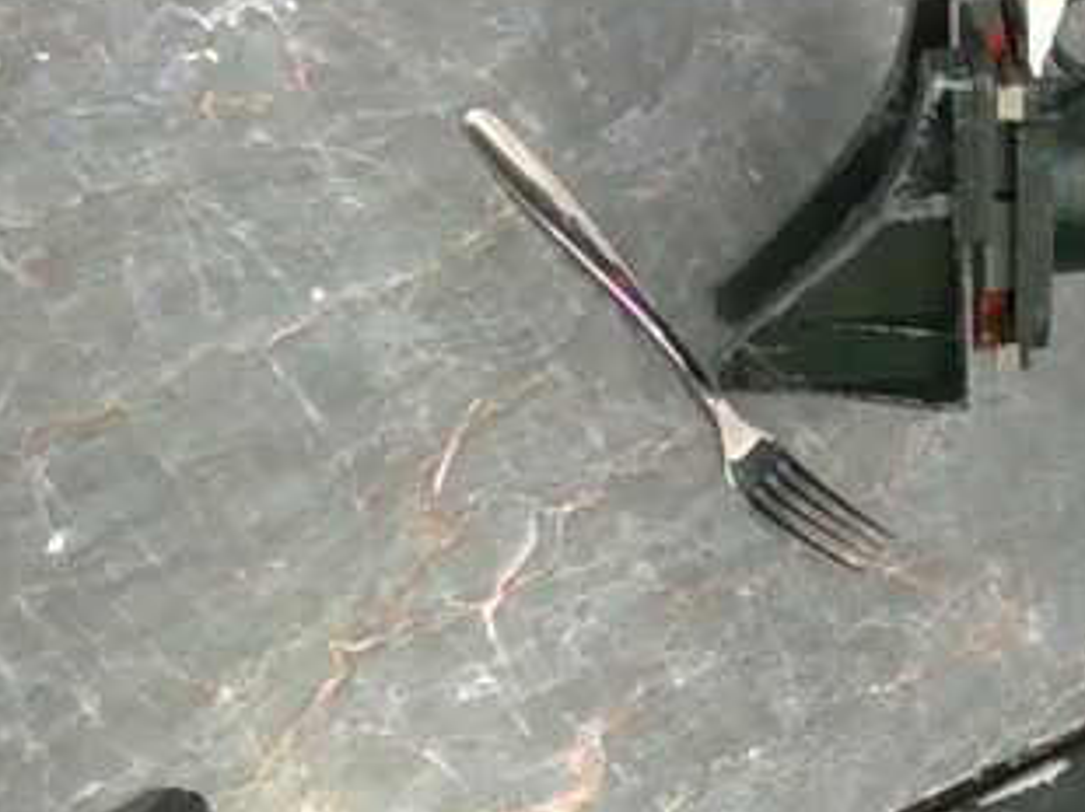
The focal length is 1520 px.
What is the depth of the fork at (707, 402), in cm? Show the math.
Real span ≈ 18.7 cm
Endpoints: (476, 153), (862, 568)
Span in the image = √((862 − 476)² + (568 − 153)²) = 567 px
Distance = focal length × real span ÷ span in the image = 1520 × 18.7 ÷ 567 = 50.1 cm
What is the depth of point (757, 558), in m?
0.504
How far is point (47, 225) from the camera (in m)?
0.405
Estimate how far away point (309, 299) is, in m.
0.440
